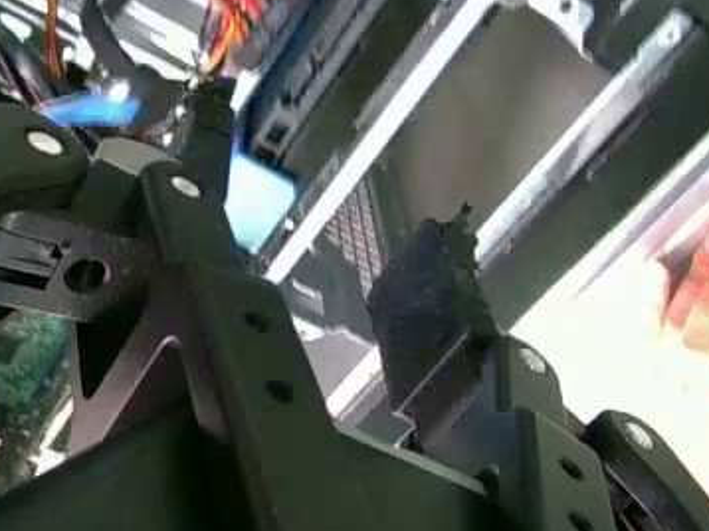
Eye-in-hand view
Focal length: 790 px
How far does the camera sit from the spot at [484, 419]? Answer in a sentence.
It's roughly 0.110 m from the lens.
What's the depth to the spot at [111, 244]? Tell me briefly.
About 0.097 m.
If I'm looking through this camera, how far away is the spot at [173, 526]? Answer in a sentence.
The depth is 0.068 m.
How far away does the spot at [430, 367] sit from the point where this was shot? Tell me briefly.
Roughly 0.126 m.
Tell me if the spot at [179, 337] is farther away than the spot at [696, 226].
no
